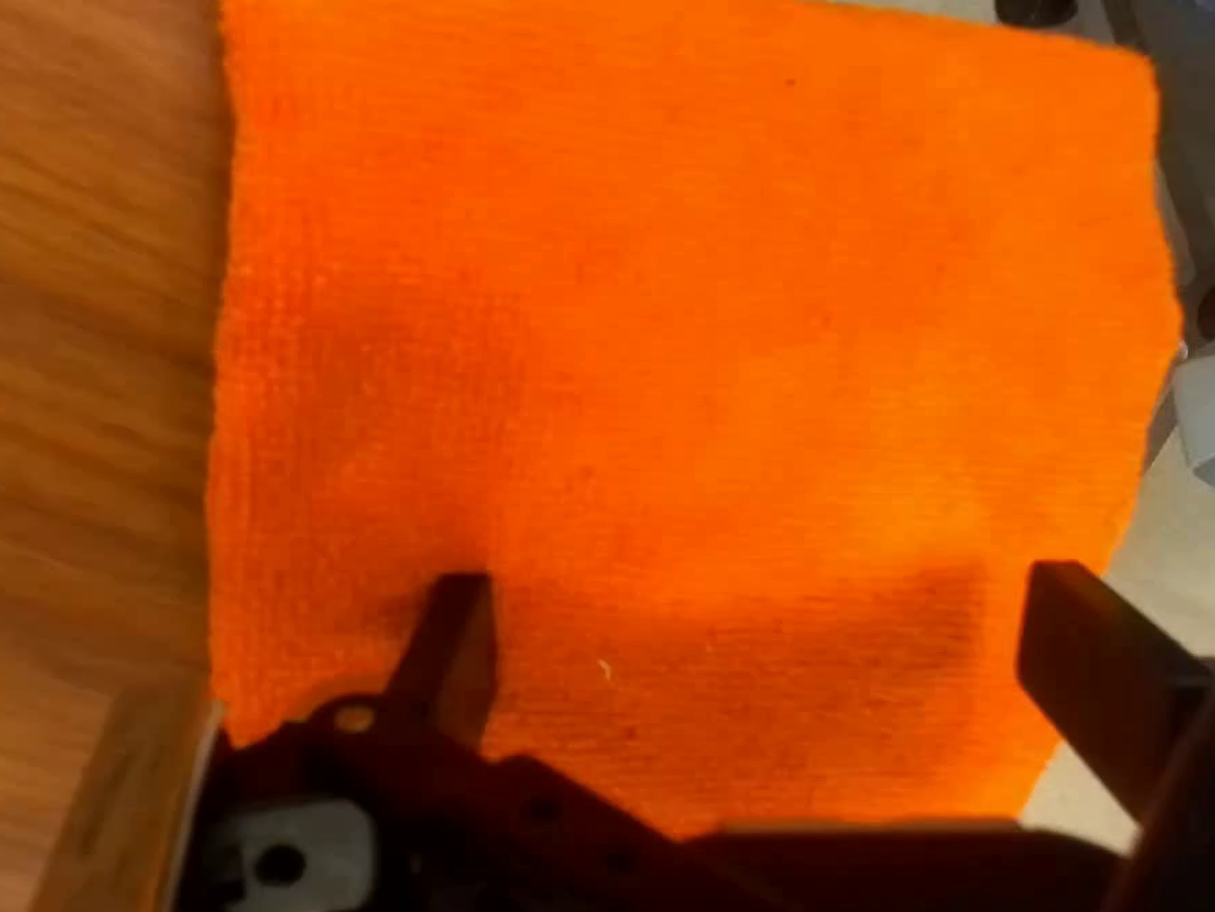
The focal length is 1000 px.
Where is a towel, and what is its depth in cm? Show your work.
Pixel: (684, 341)
Edges: (215, 400), (1144, 429)
Apparent span = sqrt((1144 - 215)**2 + (429 - 400)**2) = 929 px
True span ~ 16.1 cm
Distance from the camera = focal length * true span / apparent span = 1000 * 16.1 / 929 = 17.3 cm
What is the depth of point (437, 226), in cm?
14.9
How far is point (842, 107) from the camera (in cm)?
16.3
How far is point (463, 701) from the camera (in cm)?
13.3
